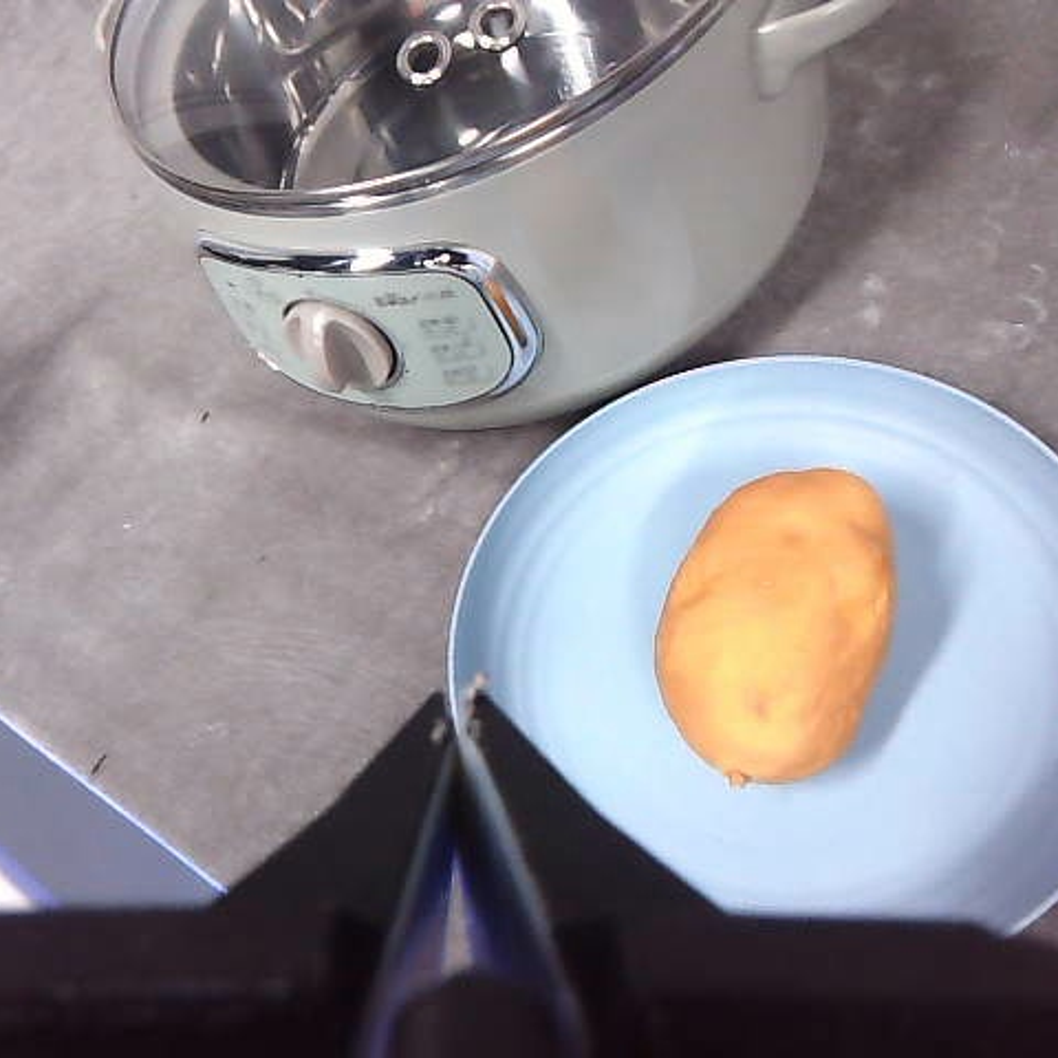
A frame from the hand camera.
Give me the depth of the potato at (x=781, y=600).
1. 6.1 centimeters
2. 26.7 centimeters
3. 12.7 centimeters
2. 26.7 centimeters
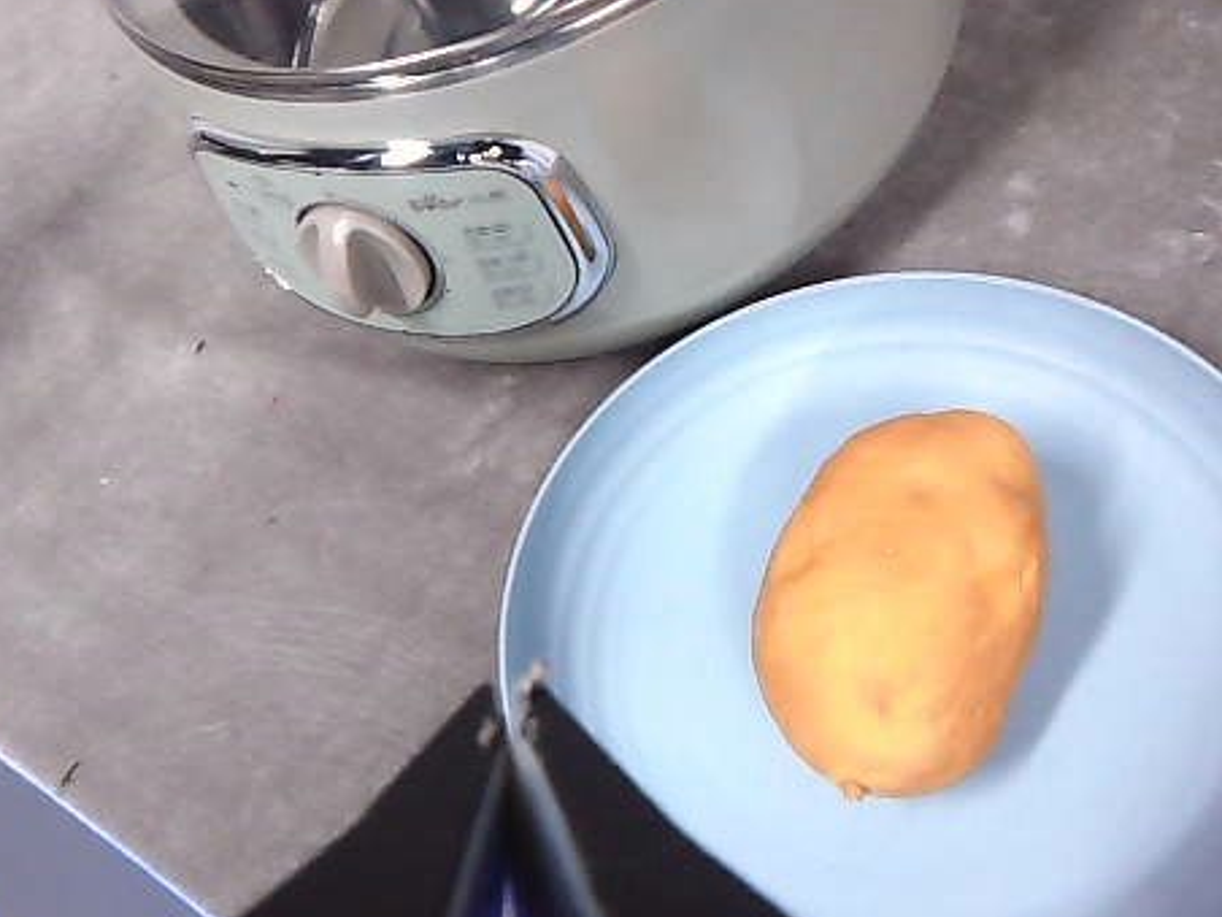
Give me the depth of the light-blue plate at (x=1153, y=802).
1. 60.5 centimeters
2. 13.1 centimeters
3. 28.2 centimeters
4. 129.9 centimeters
3. 28.2 centimeters
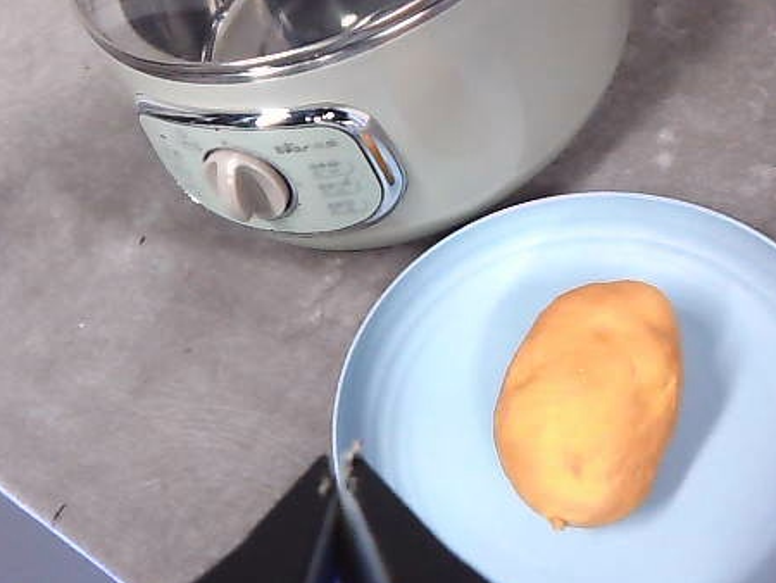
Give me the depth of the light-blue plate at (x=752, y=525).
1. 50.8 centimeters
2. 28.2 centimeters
2. 28.2 centimeters
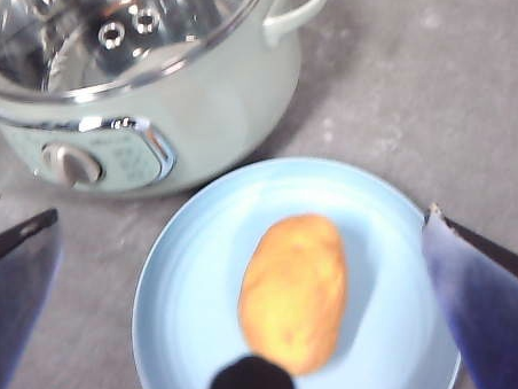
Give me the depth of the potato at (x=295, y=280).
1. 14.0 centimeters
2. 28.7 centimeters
2. 28.7 centimeters
